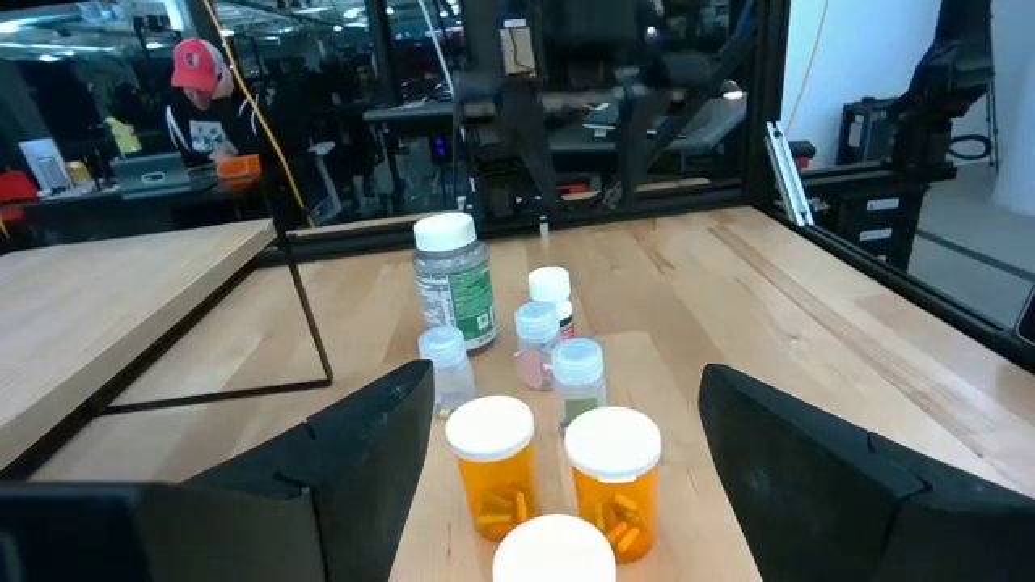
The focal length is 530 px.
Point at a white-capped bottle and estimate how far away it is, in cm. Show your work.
Pixel: (552, 548)
Edge pixels: (498, 548), (610, 548)
Apparent size = 610 - 498 = 112 px
Real size ≈ 4.1 cm
Distance from the camera = focal length × real size / apparent size = 530 × 4.1 / 112 = 19.4 cm
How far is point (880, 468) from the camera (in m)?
0.062
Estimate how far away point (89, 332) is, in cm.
22.3
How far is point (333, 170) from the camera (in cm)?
248.2
